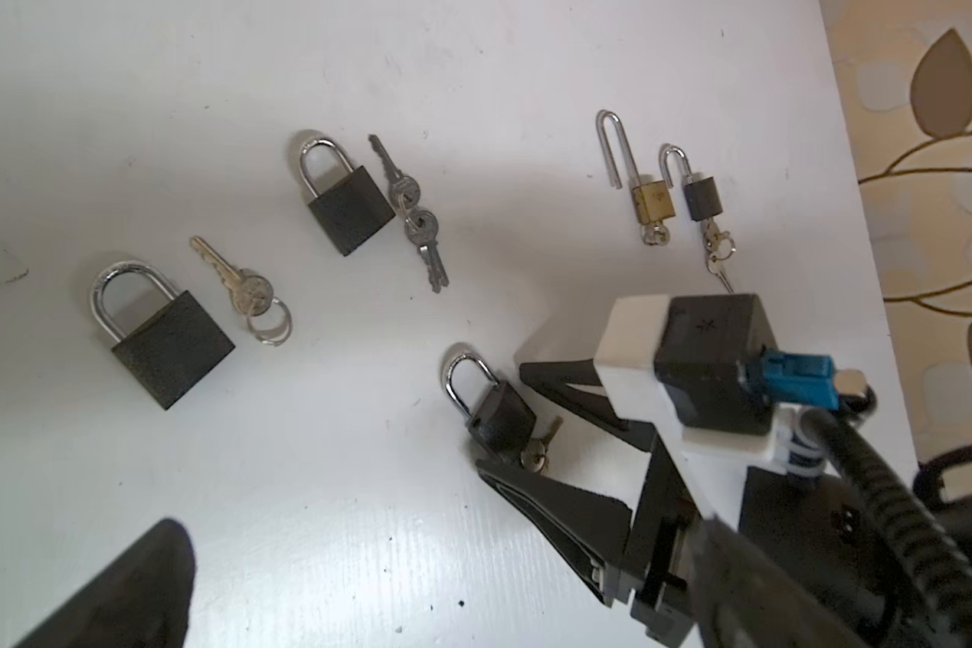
Prompt: Would it be wrong to deny that the key seen at <423, 225> is to the left of the padlock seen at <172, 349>, from the camera's perspective?
Response: no

Prompt: From the wrist camera's view, which side of the padlock faces toward the gripper: left or right?
Response: right

